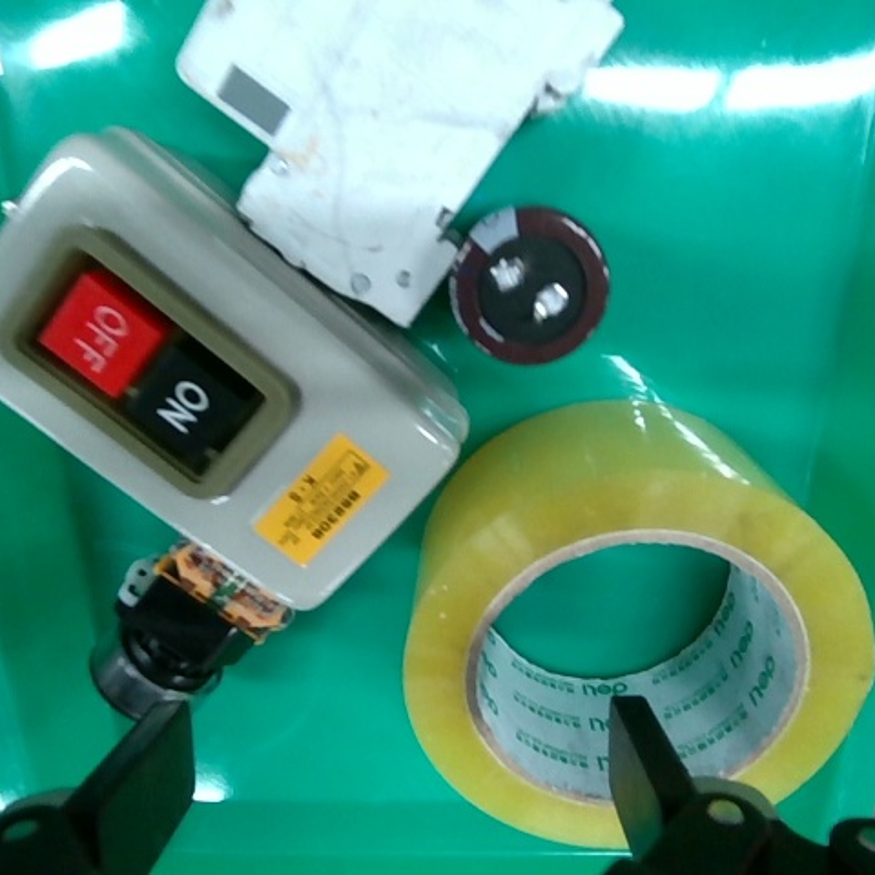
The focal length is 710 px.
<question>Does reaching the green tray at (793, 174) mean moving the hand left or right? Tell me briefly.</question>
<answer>My answer: right.</answer>
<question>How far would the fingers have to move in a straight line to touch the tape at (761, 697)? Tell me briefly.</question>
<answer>Looks like 0.093 metres.</answer>
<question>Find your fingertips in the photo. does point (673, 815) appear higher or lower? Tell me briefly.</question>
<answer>Point (673, 815) is lower in the photo.</answer>
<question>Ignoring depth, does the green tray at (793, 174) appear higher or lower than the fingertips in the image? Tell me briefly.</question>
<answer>In the image, the green tray at (793, 174) appears higher than the fingertips.</answer>
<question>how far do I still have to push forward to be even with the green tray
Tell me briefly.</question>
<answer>Roughly 0.017 metres.</answer>
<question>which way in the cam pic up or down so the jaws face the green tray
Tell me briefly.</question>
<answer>Looks like up.</answer>
